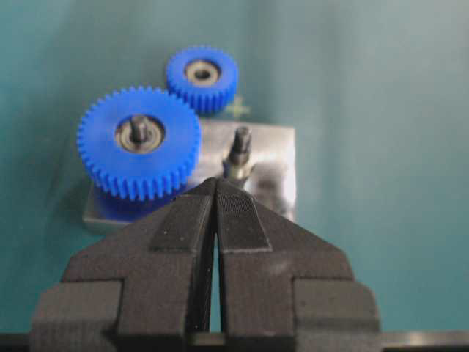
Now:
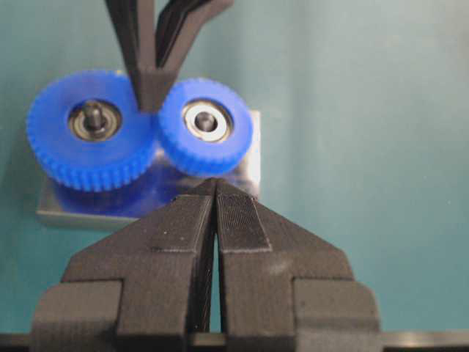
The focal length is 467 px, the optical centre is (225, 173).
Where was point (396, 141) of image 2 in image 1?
[430, 158]
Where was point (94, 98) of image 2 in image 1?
[140, 113]
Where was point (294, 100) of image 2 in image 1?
[329, 117]
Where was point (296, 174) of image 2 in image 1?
[330, 189]
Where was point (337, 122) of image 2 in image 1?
[371, 138]
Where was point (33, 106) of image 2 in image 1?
[84, 120]
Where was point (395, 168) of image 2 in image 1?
[429, 185]
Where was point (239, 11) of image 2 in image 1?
[276, 32]
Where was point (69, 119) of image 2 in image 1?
[117, 131]
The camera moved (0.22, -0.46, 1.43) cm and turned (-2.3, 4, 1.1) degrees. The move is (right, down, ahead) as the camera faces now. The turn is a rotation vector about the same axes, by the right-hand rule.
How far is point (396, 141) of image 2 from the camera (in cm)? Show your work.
Same point in image 1: (430, 158)
Lens distortion: small
Without the rotation = (430, 158) rotated by (2.3, -4, -1.1) degrees = (392, 136)
Shift in y = 136 - 141 = -5 px, too small to triangulate
Estimated depth ≈ 38.4 cm
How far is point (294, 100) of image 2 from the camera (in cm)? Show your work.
Same point in image 1: (329, 117)
Lens distortion: small
Without the rotation = (329, 117) rotated by (2.3, -4, -1.1) degrees = (294, 97)
Shift in y = 97 - 100 = -3 px, too small to triangulate
Estimated depth ≈ 39.4 cm
